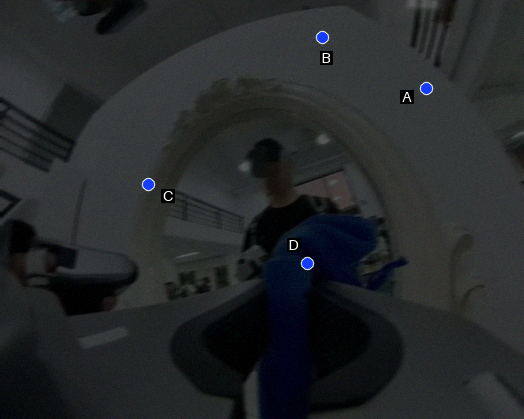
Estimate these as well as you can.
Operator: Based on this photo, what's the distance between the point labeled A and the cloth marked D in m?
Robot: 0.395 m.
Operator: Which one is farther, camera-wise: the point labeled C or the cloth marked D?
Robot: The point labeled C.
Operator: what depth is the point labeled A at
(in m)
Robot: 0.189 m.
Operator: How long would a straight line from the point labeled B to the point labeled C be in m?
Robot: 0.600 m.
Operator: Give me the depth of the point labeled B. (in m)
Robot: 0.334 m.
